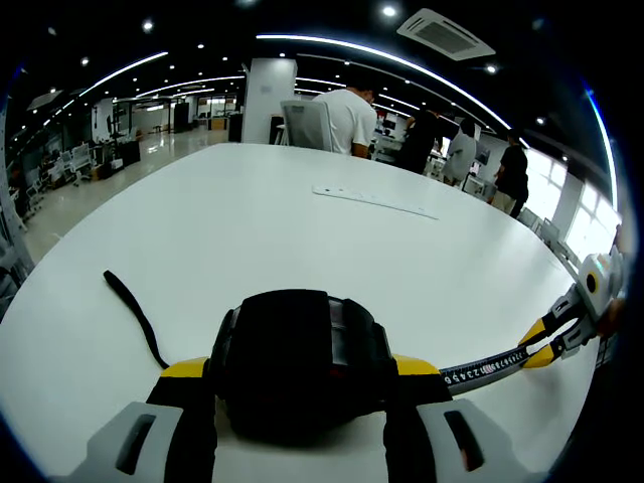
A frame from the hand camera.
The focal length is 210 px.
Q1. Guess how far the spot at pixel (255, 123) is from the lens. Give it in m. Format: JSON
A1. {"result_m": 4.106}

Q2. Tell me how far into the scene the case at (300, 354) sits, measured from the camera. Give it in m. Format: JSON
A2. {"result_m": 0.064}

Q3. What distance is the spot at pixel (151, 375) from the camera at? Give it in m. Format: JSON
A3. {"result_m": 0.102}

Q4. The spot at pixel (256, 251) is how far from the camera? Give it in m. Format: JSON
A4. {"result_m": 0.227}

